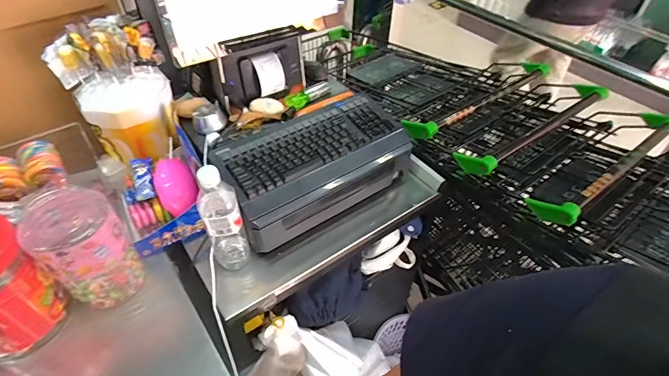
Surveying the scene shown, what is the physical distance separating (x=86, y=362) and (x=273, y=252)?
16.28 inches

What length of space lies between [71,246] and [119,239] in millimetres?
71

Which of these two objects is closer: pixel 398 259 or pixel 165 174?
pixel 165 174

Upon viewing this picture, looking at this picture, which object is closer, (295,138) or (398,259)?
(295,138)

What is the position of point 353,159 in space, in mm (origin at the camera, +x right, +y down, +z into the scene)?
(41, -60, 819)

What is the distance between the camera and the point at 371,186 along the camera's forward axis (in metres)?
0.864

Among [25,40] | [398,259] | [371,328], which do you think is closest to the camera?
[25,40]

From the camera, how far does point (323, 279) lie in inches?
32.03

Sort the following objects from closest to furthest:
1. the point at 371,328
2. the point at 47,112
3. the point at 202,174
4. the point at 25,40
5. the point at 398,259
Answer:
the point at 202,174 → the point at 25,40 → the point at 47,112 → the point at 398,259 → the point at 371,328

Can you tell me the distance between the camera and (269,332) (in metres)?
0.754

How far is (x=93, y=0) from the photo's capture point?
0.763 meters

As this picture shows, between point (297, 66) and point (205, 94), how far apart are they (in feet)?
0.748

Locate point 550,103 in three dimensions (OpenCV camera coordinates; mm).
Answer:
(630, -245, 1122)

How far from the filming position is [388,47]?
1576 mm

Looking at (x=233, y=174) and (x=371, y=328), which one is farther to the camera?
(x=371, y=328)

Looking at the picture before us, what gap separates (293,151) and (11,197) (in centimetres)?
52.1

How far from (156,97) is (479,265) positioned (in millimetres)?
916

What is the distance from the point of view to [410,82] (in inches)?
49.77

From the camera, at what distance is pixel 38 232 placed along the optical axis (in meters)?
0.566

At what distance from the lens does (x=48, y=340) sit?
66.1 cm

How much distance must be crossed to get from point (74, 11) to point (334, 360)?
0.876 meters

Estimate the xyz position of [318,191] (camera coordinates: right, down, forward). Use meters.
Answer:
(-0.032, 0.007, 0.785)

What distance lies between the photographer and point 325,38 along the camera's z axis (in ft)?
5.501
